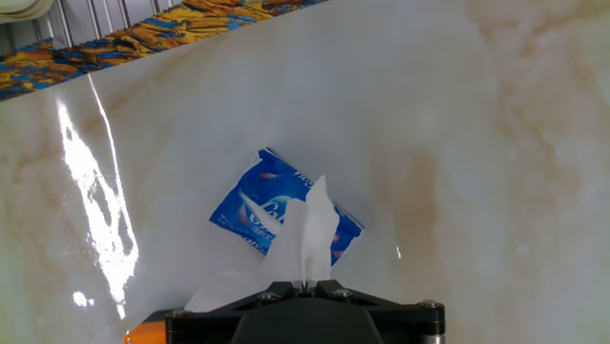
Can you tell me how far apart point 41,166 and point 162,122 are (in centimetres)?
18.3

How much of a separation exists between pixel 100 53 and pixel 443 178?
41.4 cm

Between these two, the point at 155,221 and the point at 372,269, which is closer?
the point at 372,269

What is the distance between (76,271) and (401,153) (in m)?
0.444

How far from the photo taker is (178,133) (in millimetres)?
505

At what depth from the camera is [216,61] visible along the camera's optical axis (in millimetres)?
481

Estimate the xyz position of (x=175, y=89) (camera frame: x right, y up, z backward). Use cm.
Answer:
(-14.8, 9.4, -49.7)

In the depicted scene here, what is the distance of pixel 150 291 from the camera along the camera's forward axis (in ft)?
1.800

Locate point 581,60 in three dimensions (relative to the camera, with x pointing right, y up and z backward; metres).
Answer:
(0.259, 0.104, -0.403)

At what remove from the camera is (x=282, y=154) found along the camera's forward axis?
0.481 metres

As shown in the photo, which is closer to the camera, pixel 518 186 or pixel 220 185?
pixel 518 186

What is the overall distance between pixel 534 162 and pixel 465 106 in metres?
0.087

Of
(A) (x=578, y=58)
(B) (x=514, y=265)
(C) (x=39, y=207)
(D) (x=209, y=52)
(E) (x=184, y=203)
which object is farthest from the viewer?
(C) (x=39, y=207)

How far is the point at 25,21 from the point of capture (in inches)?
20.69

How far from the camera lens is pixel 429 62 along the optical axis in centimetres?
43.3

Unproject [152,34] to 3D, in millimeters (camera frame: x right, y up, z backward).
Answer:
(-173, 155, -493)

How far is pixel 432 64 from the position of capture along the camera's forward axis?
43.3 cm

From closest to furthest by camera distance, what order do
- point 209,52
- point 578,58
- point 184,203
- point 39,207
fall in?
point 578,58, point 209,52, point 184,203, point 39,207

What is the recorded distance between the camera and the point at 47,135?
0.545m

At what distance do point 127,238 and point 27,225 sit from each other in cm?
15.0

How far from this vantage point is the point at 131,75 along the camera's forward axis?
1.661 feet

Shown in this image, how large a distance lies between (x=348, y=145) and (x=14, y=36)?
42.9 centimetres
